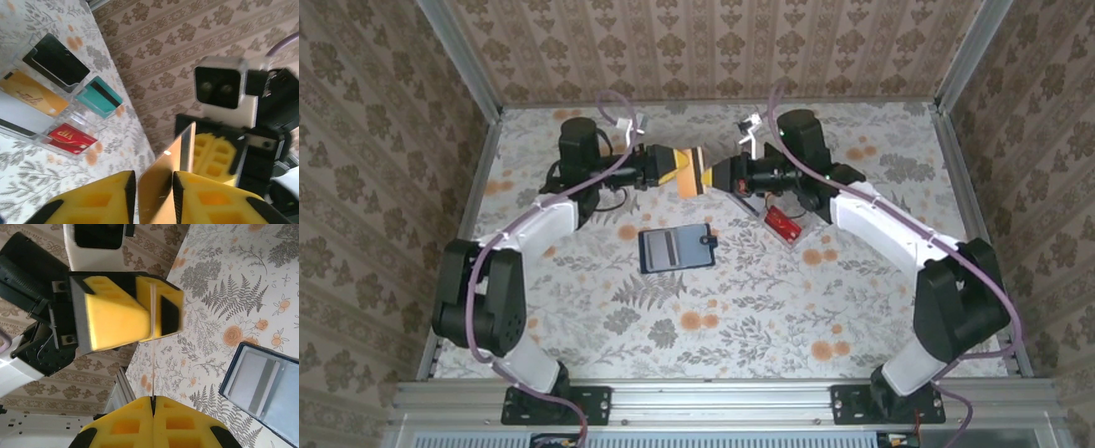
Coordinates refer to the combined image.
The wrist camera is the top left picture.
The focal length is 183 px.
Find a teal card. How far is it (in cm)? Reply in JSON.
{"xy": [98, 98], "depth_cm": 35.0}
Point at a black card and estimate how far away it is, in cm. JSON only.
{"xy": [56, 59], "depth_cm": 27.0}
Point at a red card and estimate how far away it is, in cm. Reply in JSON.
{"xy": [72, 140], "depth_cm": 33.7}
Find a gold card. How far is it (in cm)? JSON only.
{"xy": [30, 91], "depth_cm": 25.1}
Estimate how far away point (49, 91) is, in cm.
26.6
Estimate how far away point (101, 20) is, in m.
0.74
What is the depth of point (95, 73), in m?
0.55
